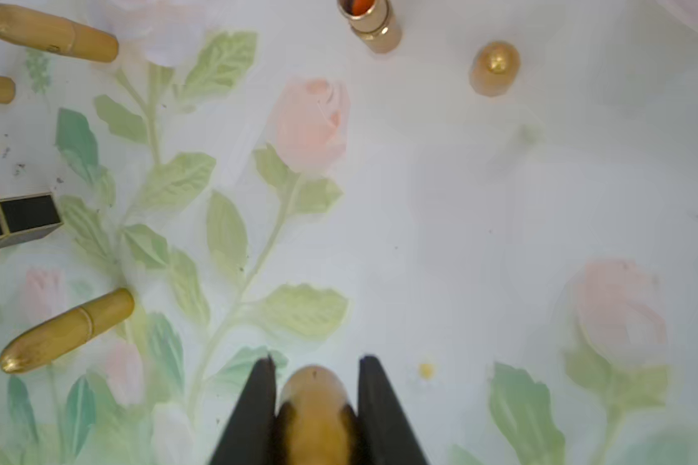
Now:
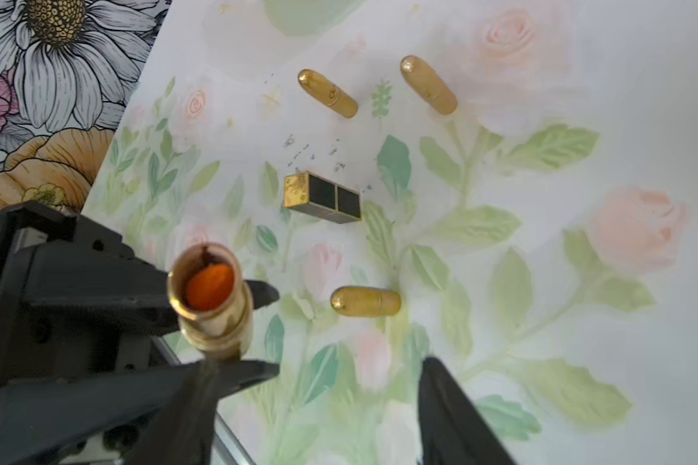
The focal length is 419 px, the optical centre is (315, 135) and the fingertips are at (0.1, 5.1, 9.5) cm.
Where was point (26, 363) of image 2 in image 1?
out of view
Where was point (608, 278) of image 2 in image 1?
[301, 185]
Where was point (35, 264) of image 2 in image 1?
out of view
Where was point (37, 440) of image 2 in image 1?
out of view
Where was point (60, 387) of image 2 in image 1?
out of view
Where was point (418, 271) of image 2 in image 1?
[138, 256]
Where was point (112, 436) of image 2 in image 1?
out of view
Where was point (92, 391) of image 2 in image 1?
out of view
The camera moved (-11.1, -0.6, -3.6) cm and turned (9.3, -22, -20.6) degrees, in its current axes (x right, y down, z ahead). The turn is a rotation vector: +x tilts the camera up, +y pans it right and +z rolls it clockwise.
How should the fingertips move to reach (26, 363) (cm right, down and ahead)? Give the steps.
Match in image 1: out of view, so can't triangulate
Estimated depth ≈ 13.4 cm
Right of the camera ≈ -9.2 cm
Down from the camera ≈ 6.8 cm
From the fingertips = (right, down, depth) - fingertips = (-9.2, 6.8, 13.4) - (0.1, 5.1, 9.5) = (-9.3, 1.7, 3.9) cm
Between the fingers? no
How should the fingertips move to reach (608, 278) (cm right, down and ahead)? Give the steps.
Match in image 1: (301, 185)
Lens distortion: small
With the camera's turn undone = (301, 185) rotated by (-9.3, 22, 20.6) degrees = (435, 282)
Shift in x = 435 - 608 = -173 px
Pixels from centre = 435 - 315 = 120 px
Depth = (focal length × move right - pixels from centre × move ahead) / shift = (419 × (-11.1) - 120 × (-3.6)) / (-173) = (-4650.9 - (-432)) / (-173) = -4218.9 / (-173) = 24.4 cm
Right of the camera ≈ 17.1 cm
Down from the camera ≈ 7.7 cm
From the fingertips = (right, down, depth) - fingertips = (17.1, 7.7, 24.4) - (0.1, 5.1, 9.5) = (17.0, 2.6, 14.9) cm
Between the fingers? no
